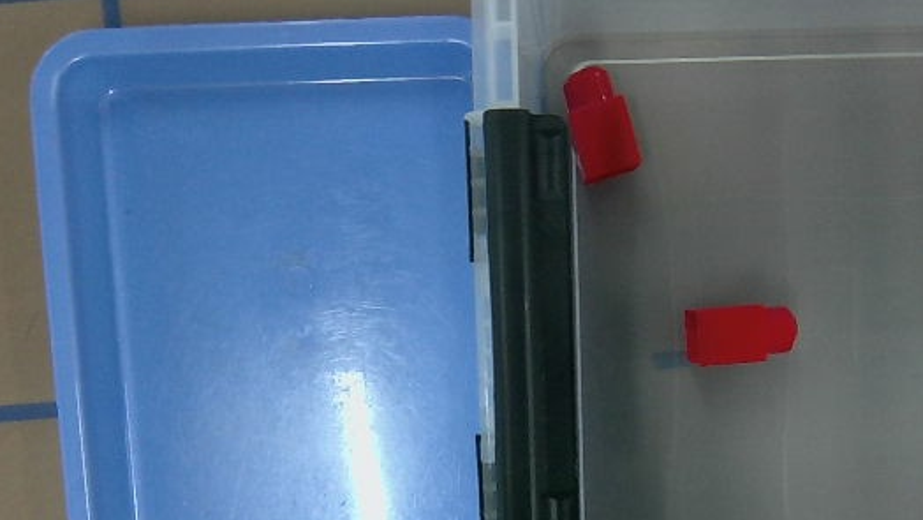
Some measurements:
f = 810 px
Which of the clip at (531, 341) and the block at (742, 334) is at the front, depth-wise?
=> The clip, I think.
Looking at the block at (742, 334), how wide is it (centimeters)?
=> About 3.2 cm, judging by the image.
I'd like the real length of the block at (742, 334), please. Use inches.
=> close to 2.4 in
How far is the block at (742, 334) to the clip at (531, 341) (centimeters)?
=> Close to 18.0 cm.
